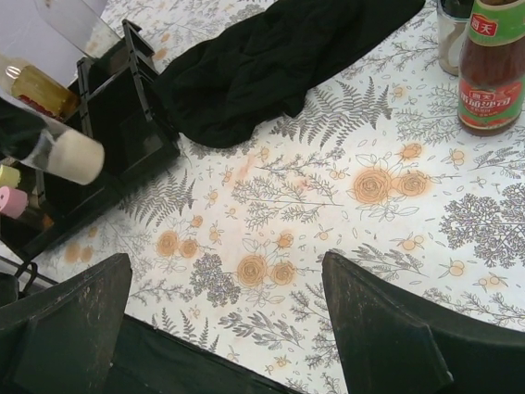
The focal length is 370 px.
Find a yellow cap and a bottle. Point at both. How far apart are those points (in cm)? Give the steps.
Yellow cap: at (1, 176), depth ~ 62.6 cm
Bottle: at (21, 81), depth ~ 60.4 cm
Gap across the image ~ 16.5 cm
Depth gap = 62.6 - 60.4 = 2.2 cm
Distance = sqrt(gap across the image**2 + depth gap**2) = sqrt(16.5**2 + 2.2**2) = 16.6 cm
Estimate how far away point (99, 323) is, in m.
0.113
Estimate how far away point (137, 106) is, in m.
0.649
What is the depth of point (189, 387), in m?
0.438
